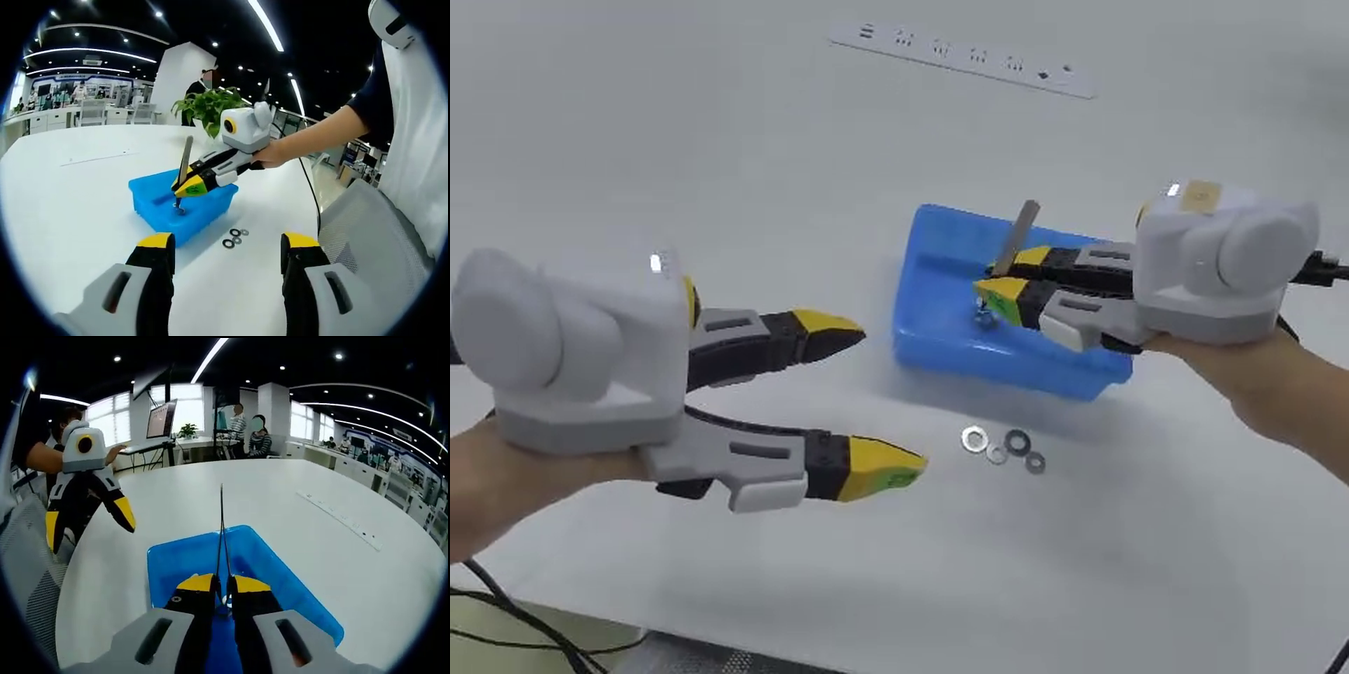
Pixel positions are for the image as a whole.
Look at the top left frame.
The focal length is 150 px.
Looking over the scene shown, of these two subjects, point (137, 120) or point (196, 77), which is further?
point (196, 77)

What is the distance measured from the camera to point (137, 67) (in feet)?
12.35

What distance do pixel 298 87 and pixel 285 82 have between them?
0.48 m

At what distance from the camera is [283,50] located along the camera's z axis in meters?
1.96

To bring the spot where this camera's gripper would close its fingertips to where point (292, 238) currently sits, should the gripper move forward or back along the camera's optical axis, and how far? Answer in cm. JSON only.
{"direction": "back", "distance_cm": 2.3}

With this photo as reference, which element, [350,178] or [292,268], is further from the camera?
[350,178]

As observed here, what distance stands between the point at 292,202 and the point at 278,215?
0.11 m

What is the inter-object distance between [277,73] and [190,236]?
4.60 metres

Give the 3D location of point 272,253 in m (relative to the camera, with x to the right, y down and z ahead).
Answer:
(0.072, 0.136, 0.202)

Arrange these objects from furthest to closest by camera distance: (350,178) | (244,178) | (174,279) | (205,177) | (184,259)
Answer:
(350,178)
(244,178)
(205,177)
(184,259)
(174,279)

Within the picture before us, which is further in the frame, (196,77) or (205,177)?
(196,77)

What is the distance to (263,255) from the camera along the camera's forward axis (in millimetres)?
195

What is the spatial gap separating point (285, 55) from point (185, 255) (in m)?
3.97

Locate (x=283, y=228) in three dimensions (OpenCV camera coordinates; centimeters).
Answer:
(11.6, 12.3, 27.2)

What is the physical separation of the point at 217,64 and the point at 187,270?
448.3cm

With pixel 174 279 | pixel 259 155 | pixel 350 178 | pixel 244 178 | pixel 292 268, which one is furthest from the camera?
pixel 350 178

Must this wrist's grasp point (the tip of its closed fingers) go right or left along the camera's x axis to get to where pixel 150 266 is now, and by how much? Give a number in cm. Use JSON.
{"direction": "left", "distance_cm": 4.3}

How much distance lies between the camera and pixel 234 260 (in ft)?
0.59

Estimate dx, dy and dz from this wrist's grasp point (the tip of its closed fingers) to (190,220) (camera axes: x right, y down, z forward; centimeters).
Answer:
(-4.9, 0.7, 5.8)

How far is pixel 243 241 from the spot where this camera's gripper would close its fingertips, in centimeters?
12.2

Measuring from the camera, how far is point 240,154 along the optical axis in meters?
0.24

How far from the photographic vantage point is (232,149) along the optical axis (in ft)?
0.86

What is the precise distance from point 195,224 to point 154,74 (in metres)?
6.04

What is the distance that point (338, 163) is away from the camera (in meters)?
4.68

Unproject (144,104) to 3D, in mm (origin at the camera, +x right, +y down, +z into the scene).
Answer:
(-1584, -1234, 2331)

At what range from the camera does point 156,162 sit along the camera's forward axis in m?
0.41

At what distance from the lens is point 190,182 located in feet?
0.70
